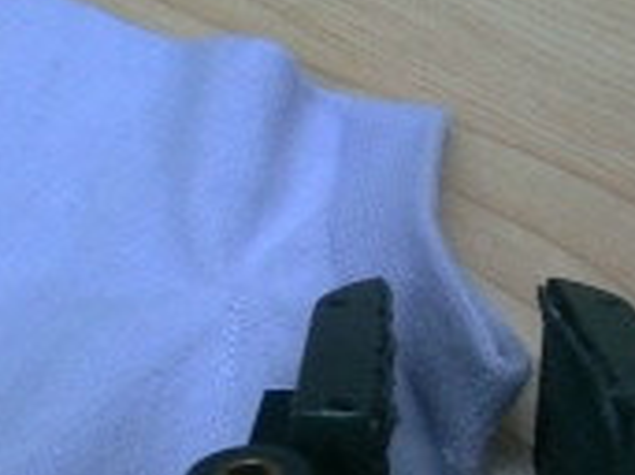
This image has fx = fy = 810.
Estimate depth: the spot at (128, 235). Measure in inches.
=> About 5.1in
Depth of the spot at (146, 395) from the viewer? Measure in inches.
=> About 4.4in
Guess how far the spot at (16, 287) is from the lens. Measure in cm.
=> About 13.1cm
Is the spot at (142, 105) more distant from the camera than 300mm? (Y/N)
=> N
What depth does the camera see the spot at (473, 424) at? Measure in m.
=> About 0.087m
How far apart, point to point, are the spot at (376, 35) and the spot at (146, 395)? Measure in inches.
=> About 3.2in
